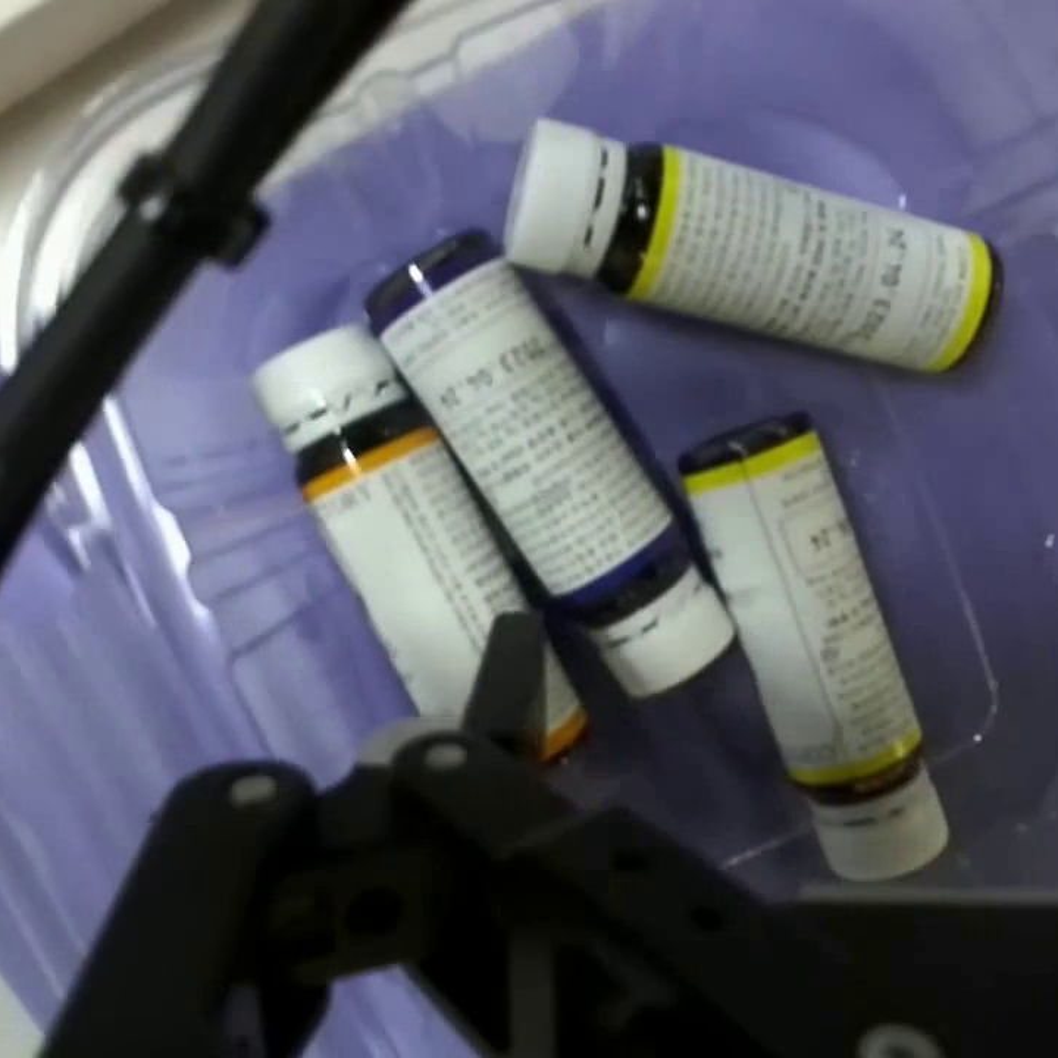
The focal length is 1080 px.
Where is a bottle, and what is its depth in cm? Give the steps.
Position in the image: (465, 332)
Opposite edges: (416, 257), (690, 677)
Span in the image = √((690 − 416)² + (677 − 257)²) = 501 px
Physical span ≈ 8.0 cm
Distance from the camera = focal length × physical span / span in the image = 1080 × 8.0 / 501 = 17.2 cm
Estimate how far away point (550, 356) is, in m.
0.17
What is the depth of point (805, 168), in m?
0.19
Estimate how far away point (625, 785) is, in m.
0.20
